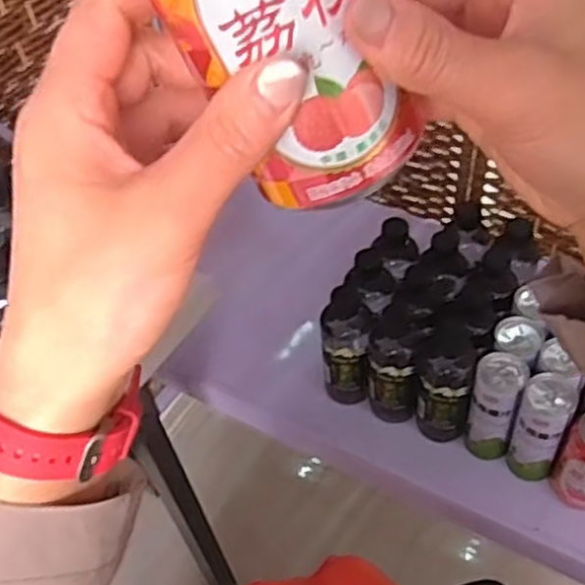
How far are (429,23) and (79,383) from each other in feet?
0.49

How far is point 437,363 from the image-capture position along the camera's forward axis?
740mm

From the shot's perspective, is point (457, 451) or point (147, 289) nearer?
point (147, 289)

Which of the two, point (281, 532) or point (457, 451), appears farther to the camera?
point (281, 532)

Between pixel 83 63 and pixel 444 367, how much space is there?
575mm

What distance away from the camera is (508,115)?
0.22 m

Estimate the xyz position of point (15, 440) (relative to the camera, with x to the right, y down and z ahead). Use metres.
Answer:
(-0.084, 0.046, 0.226)

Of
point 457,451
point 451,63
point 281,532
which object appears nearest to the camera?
point 451,63

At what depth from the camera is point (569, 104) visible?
0.683 ft

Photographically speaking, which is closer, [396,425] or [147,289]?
[147,289]

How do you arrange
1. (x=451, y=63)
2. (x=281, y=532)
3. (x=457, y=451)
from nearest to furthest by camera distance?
(x=451, y=63), (x=457, y=451), (x=281, y=532)

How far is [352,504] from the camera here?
4.204 feet

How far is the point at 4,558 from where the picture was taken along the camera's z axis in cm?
23.6

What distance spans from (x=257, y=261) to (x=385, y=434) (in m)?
0.28

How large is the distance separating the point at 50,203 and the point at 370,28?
0.10 meters

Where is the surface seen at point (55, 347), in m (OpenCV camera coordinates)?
(-0.070, 0.017, 0.222)

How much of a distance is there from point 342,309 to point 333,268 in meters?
0.29

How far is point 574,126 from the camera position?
211mm

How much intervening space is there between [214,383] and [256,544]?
0.51 meters

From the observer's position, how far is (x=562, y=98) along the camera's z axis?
20.8 cm

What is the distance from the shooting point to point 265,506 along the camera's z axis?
1293 mm

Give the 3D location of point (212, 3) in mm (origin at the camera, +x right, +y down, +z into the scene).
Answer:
(-21, -78, 207)

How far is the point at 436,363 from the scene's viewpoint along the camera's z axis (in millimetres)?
740
